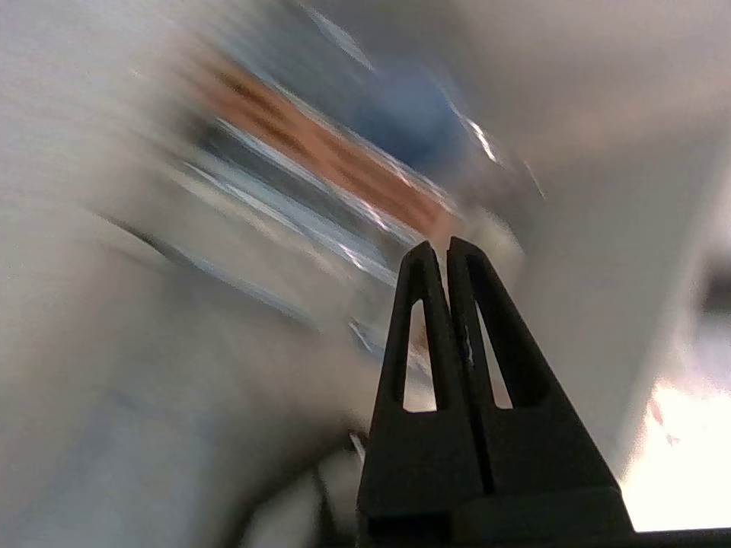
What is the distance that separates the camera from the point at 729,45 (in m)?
0.395

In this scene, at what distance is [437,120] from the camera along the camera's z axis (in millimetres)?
564

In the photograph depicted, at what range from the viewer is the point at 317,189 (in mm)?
538

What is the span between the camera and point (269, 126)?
20.26 inches

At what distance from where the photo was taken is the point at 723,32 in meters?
0.389

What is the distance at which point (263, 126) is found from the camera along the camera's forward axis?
0.514m

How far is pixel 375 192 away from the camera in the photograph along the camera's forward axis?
20.75 inches
